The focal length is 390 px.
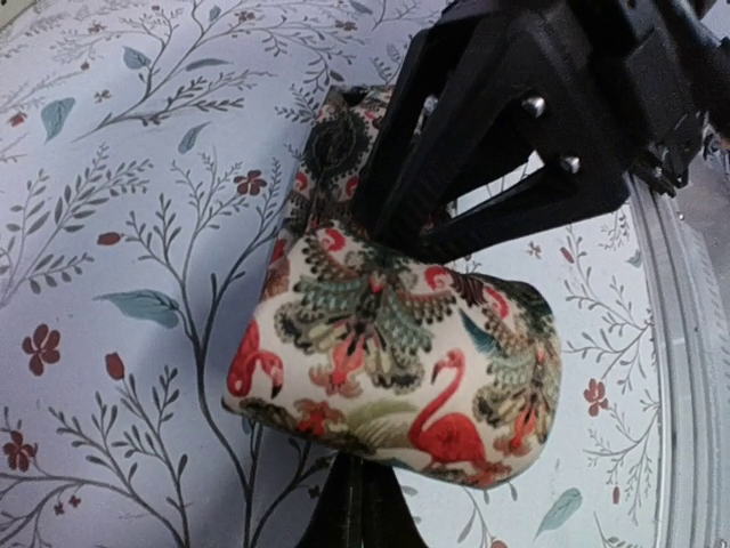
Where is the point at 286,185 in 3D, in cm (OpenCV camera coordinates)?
(-3.2, -3.5, 16.1)

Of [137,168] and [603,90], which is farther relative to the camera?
[137,168]

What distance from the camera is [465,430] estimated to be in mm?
70

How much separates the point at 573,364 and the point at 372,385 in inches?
5.28

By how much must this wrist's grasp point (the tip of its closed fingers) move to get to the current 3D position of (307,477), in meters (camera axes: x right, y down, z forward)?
(-0.017, 0.013, 0.014)

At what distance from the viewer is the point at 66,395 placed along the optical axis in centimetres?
9.5

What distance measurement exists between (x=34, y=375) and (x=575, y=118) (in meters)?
0.18

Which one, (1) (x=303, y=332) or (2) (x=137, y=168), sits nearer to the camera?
(1) (x=303, y=332)

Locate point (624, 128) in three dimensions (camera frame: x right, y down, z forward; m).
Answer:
(0.071, -0.038, 0.084)

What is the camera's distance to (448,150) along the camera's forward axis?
9.3 centimetres

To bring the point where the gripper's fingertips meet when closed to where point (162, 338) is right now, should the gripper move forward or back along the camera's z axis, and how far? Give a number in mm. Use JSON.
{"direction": "forward", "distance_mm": 21}

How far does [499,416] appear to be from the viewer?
0.07 metres

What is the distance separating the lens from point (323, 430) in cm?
7.1

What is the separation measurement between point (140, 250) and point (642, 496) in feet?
0.82

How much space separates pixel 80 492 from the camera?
3.24 inches

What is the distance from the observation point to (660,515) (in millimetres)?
130

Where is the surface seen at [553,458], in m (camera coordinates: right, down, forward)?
(0.079, 0.077, 0.133)

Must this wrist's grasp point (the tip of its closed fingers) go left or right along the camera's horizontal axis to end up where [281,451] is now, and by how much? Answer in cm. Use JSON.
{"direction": "left", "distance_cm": 2.5}

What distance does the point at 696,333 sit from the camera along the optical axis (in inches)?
8.10

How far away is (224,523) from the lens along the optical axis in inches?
3.66

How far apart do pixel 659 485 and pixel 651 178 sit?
264 mm

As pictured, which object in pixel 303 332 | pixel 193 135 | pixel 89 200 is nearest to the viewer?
pixel 303 332

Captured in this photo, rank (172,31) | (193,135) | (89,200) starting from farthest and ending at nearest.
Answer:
(172,31) → (193,135) → (89,200)

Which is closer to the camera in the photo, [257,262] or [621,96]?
[621,96]

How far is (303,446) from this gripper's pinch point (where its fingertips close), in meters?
0.03

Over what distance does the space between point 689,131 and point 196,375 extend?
0.17 m

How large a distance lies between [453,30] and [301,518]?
0.17 m
